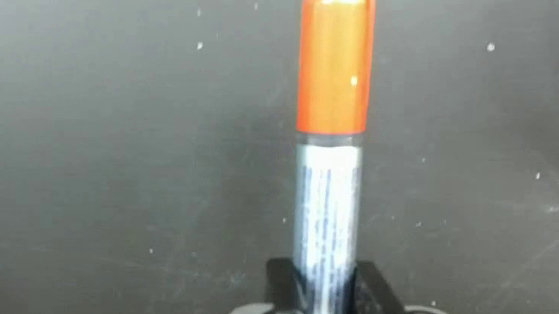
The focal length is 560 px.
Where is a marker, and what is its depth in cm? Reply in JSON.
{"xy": [338, 1], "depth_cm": 13.9}
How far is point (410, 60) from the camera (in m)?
0.235
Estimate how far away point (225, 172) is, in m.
0.255
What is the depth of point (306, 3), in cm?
14.6
